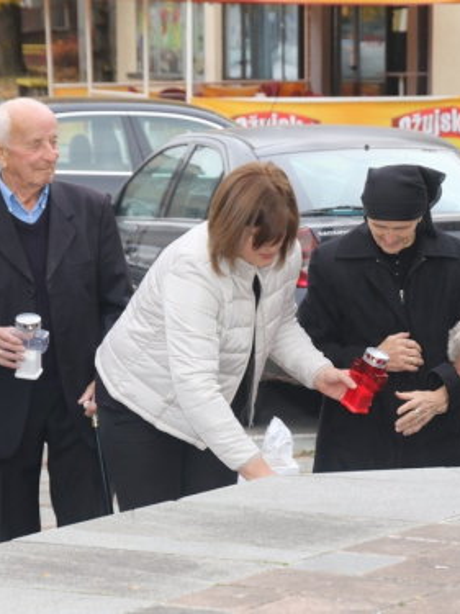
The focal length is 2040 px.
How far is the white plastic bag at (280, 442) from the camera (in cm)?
636.6
